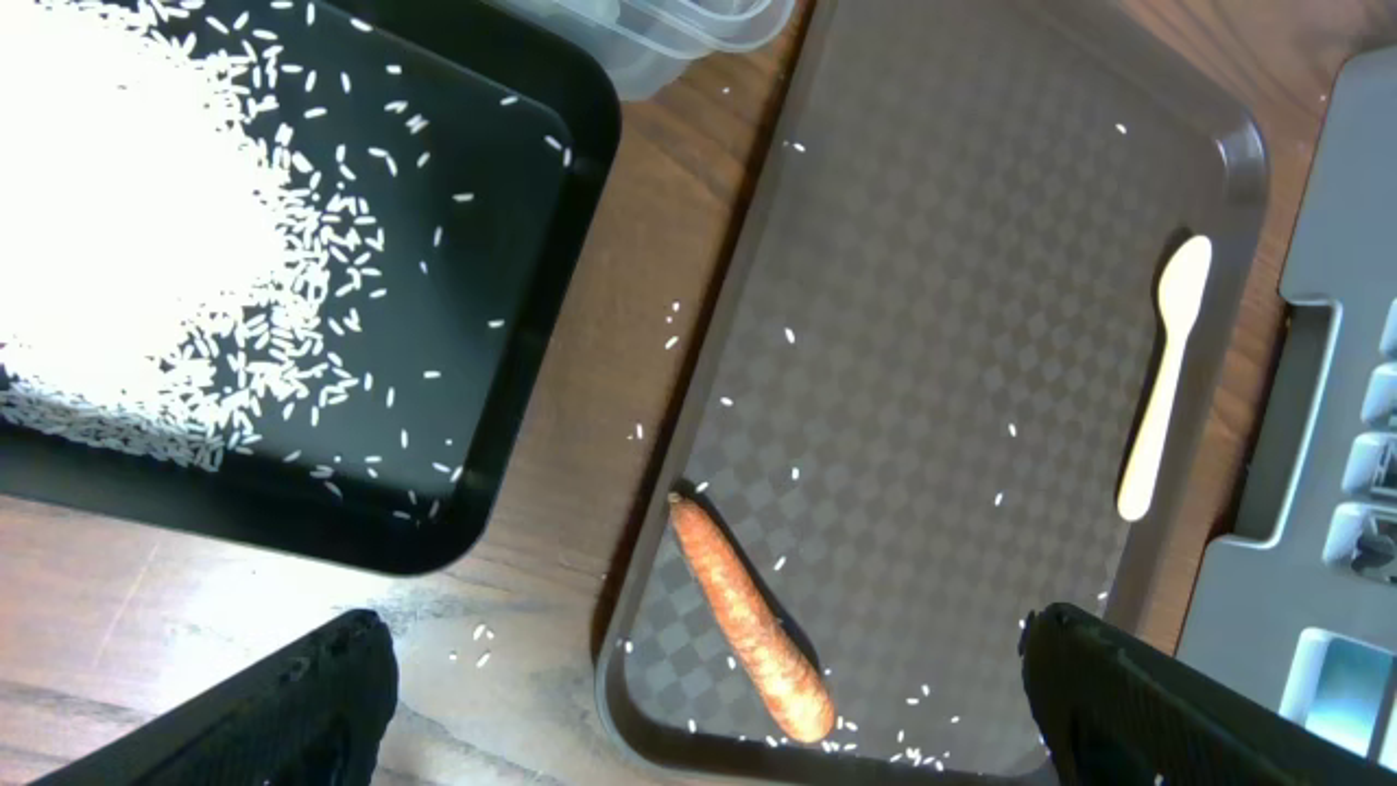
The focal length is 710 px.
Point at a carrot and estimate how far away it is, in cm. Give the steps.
Position in the image: (782, 675)
Edges: (677, 493), (820, 738)
Apparent span = sqrt((820 - 677)^2 + (738 - 493)^2) = 284 px
Physical span: about 12.6 cm
Depth = focal length * physical span / apparent span = 710 * 12.6 / 284 = 31.5 cm
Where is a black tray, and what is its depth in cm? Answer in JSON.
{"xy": [972, 217], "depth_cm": 34.6}
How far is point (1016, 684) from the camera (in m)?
0.38
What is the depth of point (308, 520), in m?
0.24
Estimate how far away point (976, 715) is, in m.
0.37
